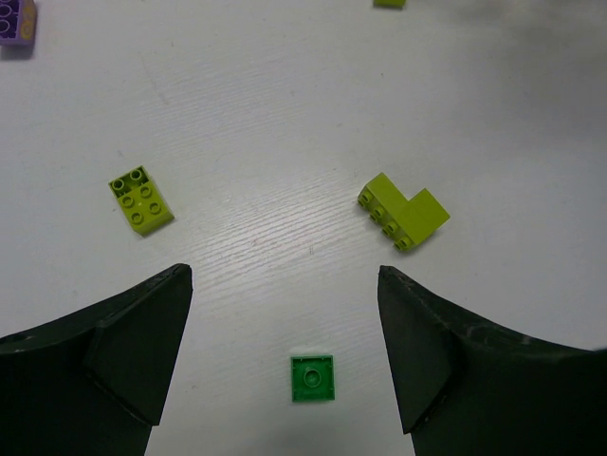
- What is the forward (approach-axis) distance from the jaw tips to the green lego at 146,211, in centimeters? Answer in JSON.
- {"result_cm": 12.1}
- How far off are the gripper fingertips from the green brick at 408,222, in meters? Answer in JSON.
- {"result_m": 0.176}
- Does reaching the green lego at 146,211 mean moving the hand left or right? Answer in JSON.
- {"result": "left"}
